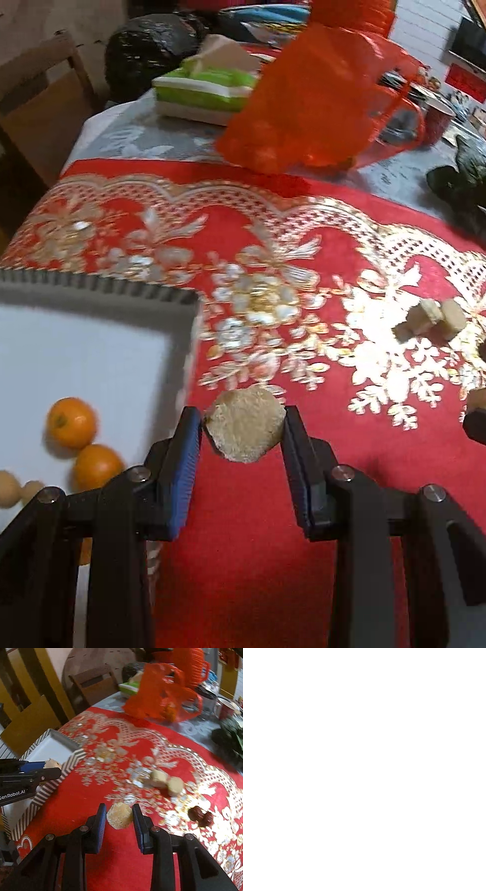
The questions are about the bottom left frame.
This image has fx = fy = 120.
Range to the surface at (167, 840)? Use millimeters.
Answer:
roughly 61 mm
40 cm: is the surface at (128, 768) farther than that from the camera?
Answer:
no
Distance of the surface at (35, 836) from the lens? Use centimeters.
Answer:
roughly 18 cm
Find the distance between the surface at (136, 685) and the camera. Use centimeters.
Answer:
roughly 36 cm
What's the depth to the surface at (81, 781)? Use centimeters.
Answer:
roughly 24 cm
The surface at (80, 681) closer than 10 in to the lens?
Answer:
no
